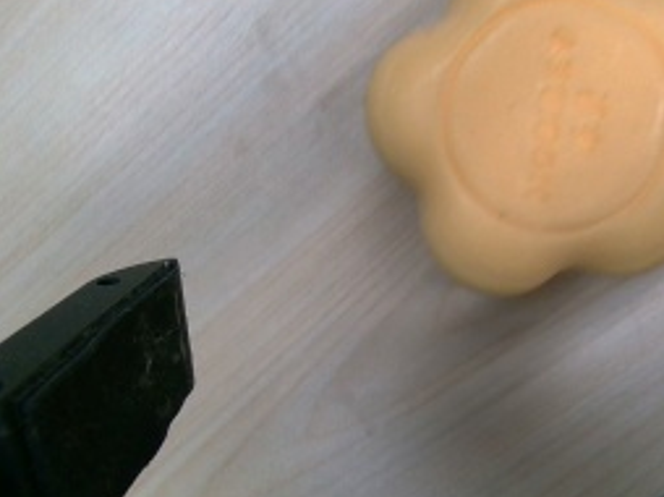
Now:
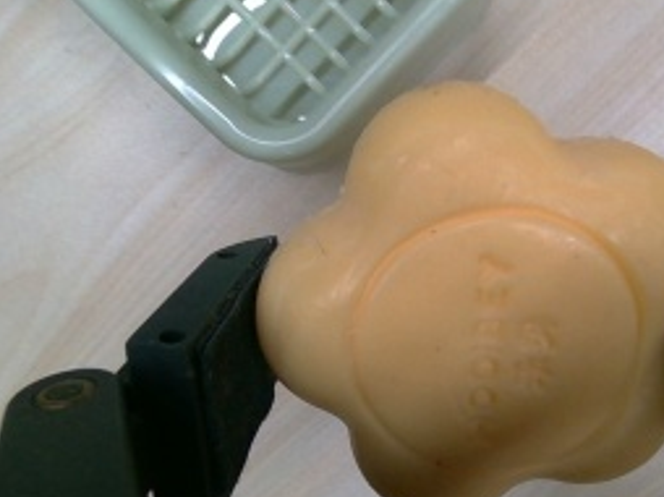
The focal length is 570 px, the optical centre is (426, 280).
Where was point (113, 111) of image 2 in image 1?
out of view
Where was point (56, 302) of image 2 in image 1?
out of view
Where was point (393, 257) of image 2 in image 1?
moved
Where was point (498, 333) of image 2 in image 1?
moved
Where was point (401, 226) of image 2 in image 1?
moved
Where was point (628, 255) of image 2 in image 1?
moved
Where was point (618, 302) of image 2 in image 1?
moved
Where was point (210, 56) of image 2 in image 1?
out of view
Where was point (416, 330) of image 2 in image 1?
moved
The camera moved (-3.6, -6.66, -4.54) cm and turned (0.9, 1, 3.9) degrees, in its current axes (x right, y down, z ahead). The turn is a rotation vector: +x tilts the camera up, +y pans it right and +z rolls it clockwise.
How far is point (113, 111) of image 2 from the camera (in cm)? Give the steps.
In image 1: out of view, so can't triangulate
Estimated depth ~ 16.5 cm
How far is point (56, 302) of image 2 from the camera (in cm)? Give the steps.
In image 1: out of view, so can't triangulate
Estimated depth ~ 17.5 cm
